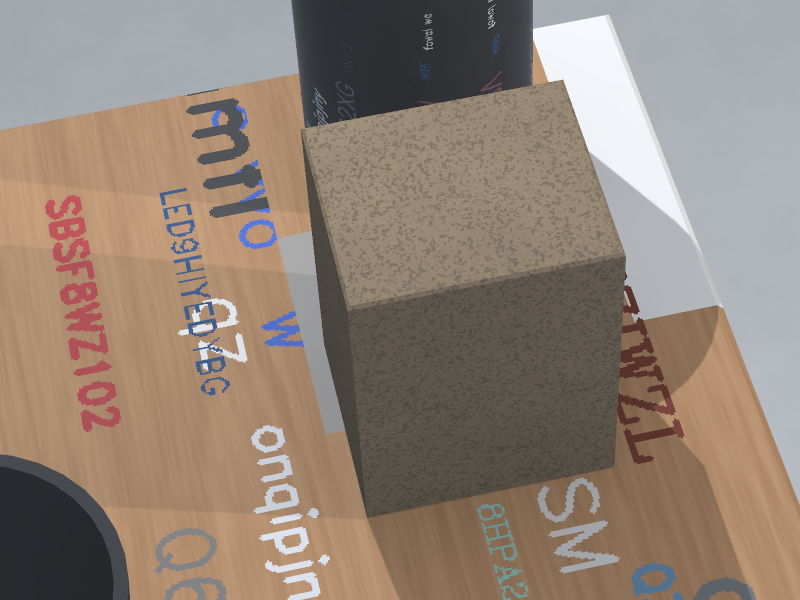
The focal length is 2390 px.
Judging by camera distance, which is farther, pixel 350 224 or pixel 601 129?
pixel 601 129

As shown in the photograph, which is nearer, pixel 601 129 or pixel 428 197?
pixel 428 197

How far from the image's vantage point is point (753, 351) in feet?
5.074

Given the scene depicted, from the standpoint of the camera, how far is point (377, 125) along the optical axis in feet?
1.920

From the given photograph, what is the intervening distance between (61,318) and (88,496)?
0.590ft

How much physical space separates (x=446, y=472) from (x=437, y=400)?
0.106 feet

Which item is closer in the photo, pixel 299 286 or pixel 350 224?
pixel 350 224

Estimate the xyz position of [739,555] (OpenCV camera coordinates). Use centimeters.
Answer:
(8.7, 6.5, 61.1)

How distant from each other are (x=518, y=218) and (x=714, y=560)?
0.110 metres

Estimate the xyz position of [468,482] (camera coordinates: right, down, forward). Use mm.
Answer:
(18, 47, 619)

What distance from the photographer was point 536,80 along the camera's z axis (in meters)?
0.714

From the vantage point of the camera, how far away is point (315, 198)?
22.93 inches

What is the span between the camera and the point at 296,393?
0.648 metres

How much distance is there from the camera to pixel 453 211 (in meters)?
0.568

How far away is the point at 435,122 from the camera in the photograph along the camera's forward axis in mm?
585

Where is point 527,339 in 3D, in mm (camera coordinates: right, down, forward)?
(31, 9, 576)

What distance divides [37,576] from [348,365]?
0.324ft

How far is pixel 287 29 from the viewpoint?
173.9cm

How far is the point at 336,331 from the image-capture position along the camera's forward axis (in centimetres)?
60.0

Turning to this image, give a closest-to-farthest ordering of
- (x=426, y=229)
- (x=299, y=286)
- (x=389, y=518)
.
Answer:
(x=426, y=229), (x=389, y=518), (x=299, y=286)

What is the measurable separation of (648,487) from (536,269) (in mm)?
95

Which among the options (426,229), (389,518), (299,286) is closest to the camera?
(426,229)

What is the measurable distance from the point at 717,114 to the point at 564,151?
111.4 centimetres
